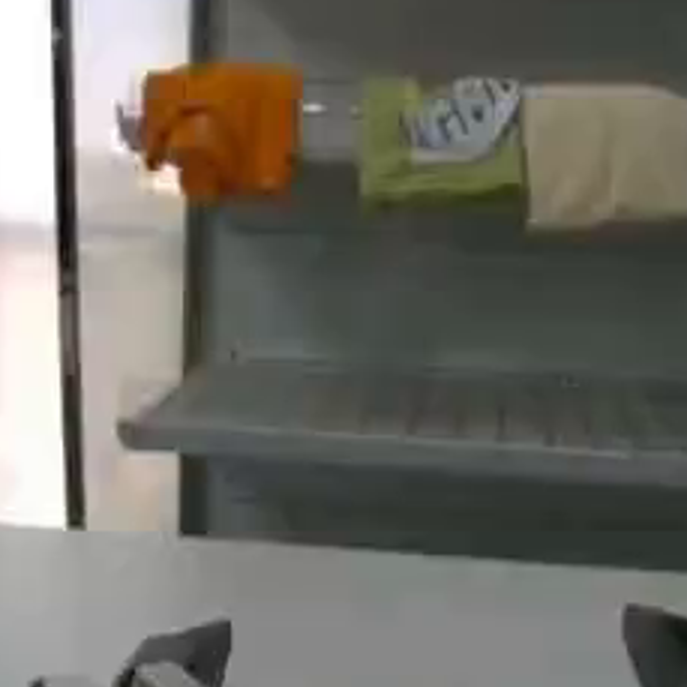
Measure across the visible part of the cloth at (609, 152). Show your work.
True size ≈ 15.1 cm
Edges: (609, 85), (609, 220)
Apparent size = 220 - 85 = 135 px
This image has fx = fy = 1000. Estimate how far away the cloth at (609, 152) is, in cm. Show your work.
Depth = focal length · true size / apparent size = 1000 · 15.1 / 135 = 111.9 cm
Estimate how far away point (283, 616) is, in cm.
57.9
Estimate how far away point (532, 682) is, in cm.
52.0
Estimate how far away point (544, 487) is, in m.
1.57
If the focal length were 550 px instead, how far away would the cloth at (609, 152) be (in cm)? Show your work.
Depth = focal length · true size / apparent size = 550 · 15.1 / 135 = 61.5 cm
